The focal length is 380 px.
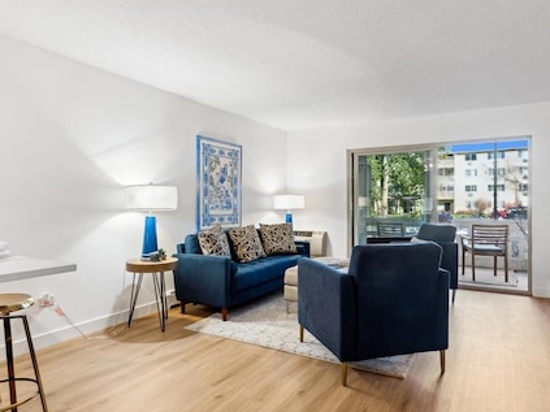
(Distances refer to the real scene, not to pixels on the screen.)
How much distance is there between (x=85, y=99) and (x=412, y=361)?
350 cm

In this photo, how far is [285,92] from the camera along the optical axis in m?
4.29

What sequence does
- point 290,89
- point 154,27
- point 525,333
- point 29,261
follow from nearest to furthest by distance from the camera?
point 29,261 → point 154,27 → point 525,333 → point 290,89

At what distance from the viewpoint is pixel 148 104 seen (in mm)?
4020

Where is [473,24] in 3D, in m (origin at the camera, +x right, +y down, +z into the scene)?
(1.39, -1.27, 2.65)

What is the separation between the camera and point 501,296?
4.68 metres

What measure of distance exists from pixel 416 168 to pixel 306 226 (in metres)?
1.95

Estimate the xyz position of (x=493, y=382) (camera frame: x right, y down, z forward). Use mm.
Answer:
(1409, 1142, 2415)

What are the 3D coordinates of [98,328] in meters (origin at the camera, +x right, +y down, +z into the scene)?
(-1.62, 1.12, 3.44)

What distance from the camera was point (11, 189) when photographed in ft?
9.38

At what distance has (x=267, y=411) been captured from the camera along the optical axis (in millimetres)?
2099

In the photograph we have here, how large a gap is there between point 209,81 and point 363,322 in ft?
9.12

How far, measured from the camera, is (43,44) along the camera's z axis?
301 cm

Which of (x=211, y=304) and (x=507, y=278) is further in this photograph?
(x=507, y=278)

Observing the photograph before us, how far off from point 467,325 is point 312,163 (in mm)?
3469

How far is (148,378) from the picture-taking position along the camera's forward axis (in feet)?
8.17

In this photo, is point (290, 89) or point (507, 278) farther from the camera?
point (507, 278)

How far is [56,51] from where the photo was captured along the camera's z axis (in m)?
3.13

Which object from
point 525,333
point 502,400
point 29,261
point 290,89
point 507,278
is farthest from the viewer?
point 507,278

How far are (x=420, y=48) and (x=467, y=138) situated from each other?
96.8 inches

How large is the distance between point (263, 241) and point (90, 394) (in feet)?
9.74

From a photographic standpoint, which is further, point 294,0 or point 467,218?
point 467,218

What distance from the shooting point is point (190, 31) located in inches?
109
